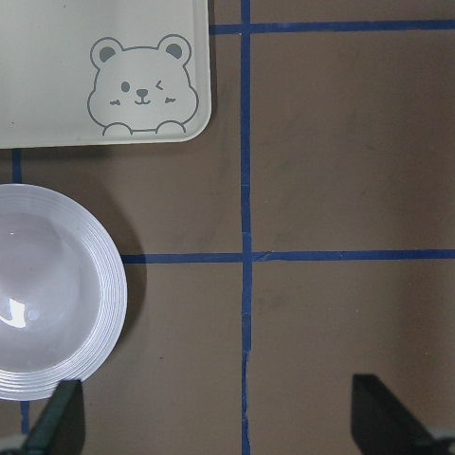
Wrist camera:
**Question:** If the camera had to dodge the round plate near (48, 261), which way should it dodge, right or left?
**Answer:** right

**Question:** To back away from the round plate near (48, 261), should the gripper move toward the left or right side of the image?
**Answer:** right

